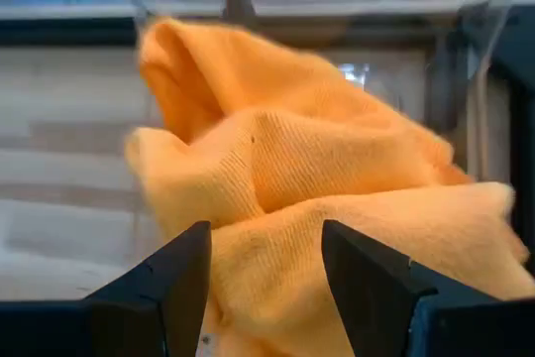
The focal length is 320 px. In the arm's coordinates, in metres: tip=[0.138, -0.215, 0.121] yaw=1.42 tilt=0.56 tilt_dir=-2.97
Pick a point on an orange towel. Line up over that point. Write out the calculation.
Orange towel: pixel (284, 153)
Going straight down, the gripper lands at: (277, 234)
Gap right in the image ≈ 0.003 m
Gap up in the image ≈ 0.035 m
Image right, in the arm's axes = (cos(yaw), sin(yaw)) = (cos(1.42), sin(1.42)) = (0.150, 0.989)
Image up, in the arm's axes = (-sin(yaw), cos(yaw)) = (-0.989, 0.150)
Move = gap right × image right + gap up × image up = 0.003 × (0.150, 0.989) + 0.035 × (-0.989, 0.150) = (-0.034, 0.008) m
New position = tip + move = (0.138, -0.215) + (-0.034, 0.008) = (0.104, -0.207) m
Distance to move = √((-0.034)² + 0.008²) = 0.035 m
Lined up before the move (within 0.02 m)? 0.035 ≥ 0.02, so no
